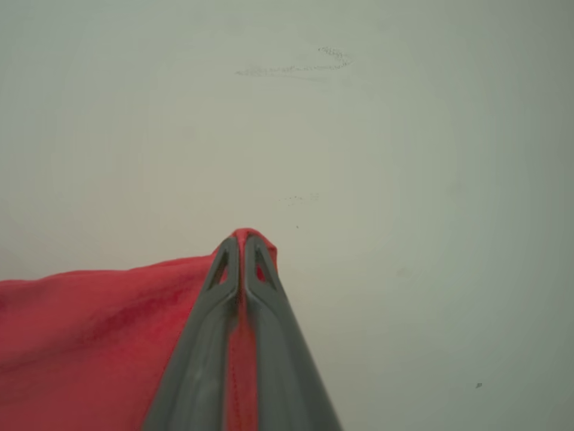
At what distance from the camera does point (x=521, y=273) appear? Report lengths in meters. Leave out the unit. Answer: 0.258
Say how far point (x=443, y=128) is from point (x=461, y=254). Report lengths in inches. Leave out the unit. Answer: 4.2
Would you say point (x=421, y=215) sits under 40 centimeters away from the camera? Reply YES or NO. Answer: YES
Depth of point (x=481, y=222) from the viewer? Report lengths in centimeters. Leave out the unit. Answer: 26.2
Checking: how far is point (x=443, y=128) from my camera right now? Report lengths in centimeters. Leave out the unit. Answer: 26.8
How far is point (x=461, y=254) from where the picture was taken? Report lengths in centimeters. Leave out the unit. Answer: 26.0
